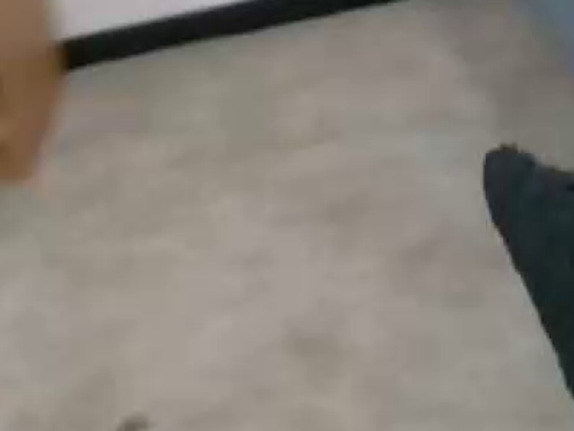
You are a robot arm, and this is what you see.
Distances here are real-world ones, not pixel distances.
straight-line distance the spot at pixel column 427, row 294 to the spot at pixel column 250, row 127: 38.5 centimeters.
the spot at pixel column 437, row 187 z distance from camera: 94.6 centimeters.
distance from camera to the spot at pixel column 250, row 127: 109.6 centimeters.
range to the spot at pixel column 427, row 294: 81.3 centimeters.
line length the spot at pixel column 437, row 187 to the spot at pixel column 389, row 190: 5.7 centimeters.
viewer distance to the spot at pixel column 13, row 352: 79.7 centimeters.
the spot at pixel column 389, row 190 distance from lens: 95.0 centimeters.
